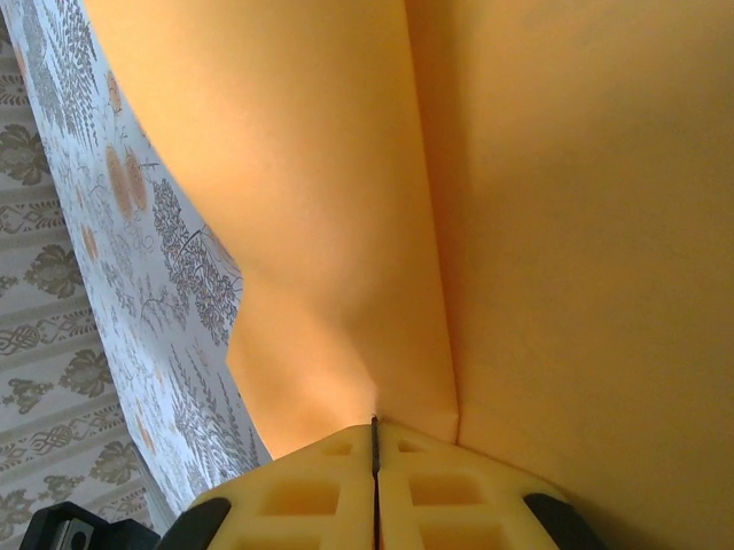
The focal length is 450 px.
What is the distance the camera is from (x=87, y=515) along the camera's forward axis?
14.5 centimetres

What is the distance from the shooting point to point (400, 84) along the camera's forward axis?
0.065m

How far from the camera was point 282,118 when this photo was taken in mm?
71

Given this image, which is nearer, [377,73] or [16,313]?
[377,73]

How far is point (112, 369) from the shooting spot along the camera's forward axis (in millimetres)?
546

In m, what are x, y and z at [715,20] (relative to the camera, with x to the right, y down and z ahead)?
(0.030, -0.022, 0.039)

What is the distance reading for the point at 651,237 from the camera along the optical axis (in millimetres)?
47

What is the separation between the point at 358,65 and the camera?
6.3cm

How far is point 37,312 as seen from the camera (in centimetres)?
54.7

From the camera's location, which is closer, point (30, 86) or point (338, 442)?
point (338, 442)

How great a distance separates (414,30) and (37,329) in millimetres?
650

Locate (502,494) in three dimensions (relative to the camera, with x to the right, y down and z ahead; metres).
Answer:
(0.019, 0.031, 0.062)

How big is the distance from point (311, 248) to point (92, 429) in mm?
675

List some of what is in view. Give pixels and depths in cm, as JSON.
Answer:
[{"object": "bench", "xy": [148, 228], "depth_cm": 21.5}, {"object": "sheet", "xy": [538, 228], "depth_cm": 5.7}]

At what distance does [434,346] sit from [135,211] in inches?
8.07

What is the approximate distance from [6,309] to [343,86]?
63.6 centimetres

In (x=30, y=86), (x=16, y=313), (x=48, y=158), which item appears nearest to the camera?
(x=30, y=86)

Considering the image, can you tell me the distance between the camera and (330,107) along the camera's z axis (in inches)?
2.61
